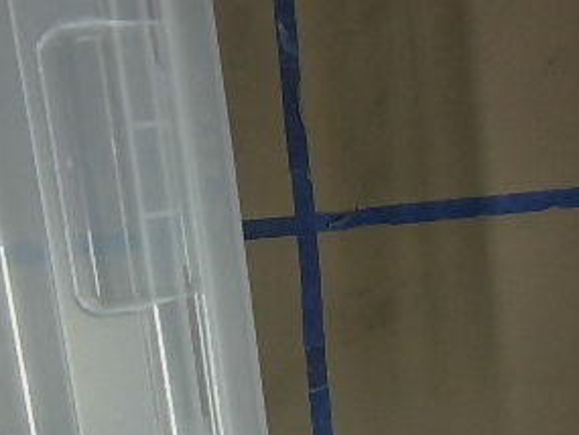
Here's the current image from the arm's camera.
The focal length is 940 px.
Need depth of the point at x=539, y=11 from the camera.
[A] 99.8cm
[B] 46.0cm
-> B
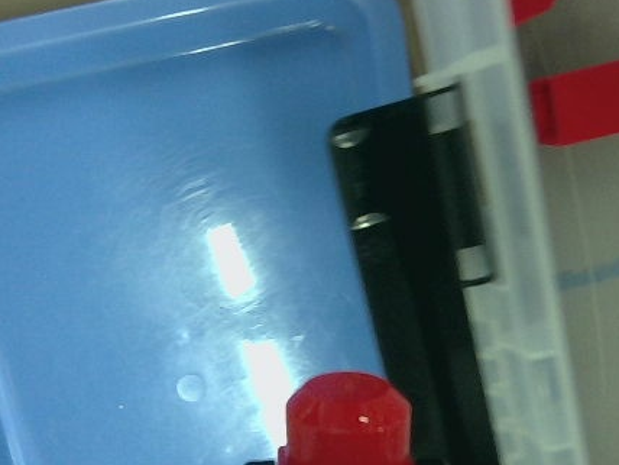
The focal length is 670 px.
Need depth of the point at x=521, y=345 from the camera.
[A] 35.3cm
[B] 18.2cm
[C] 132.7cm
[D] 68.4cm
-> B
